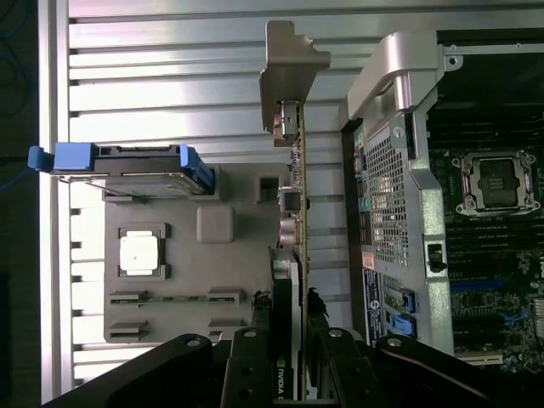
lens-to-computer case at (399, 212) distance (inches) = 10.9
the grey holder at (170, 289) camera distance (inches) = 15.3
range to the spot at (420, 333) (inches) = 9.8
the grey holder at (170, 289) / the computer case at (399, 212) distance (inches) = 10.5
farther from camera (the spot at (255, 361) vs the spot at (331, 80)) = spot at (331, 80)
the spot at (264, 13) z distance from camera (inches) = 16.6
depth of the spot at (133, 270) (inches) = 14.8
